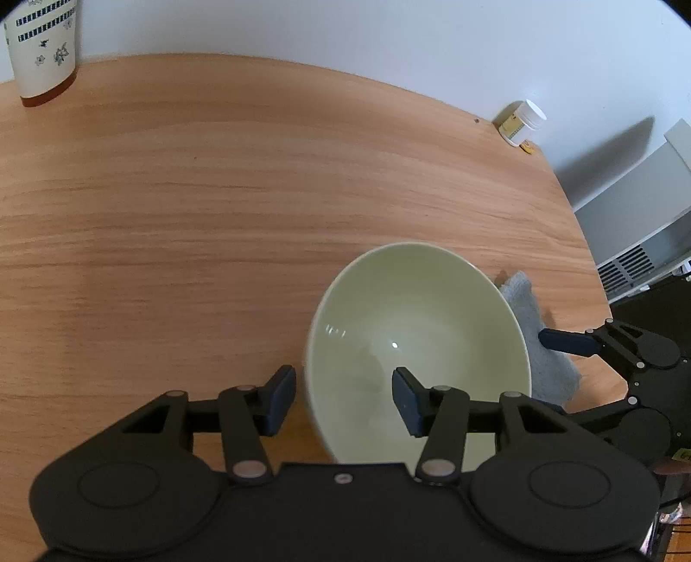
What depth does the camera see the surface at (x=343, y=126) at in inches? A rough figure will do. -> roughly 10 inches
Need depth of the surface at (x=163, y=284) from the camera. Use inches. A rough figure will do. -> roughly 6 inches
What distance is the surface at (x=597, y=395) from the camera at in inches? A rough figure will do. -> roughly 10 inches
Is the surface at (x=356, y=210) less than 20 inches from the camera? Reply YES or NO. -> YES
